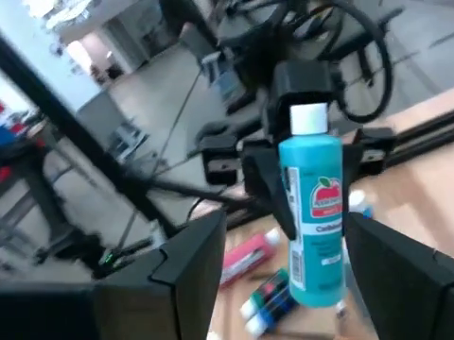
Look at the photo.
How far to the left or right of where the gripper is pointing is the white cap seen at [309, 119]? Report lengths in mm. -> right: 29 millimeters
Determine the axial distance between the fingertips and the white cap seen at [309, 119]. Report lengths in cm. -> approx. 13.8 centimeters
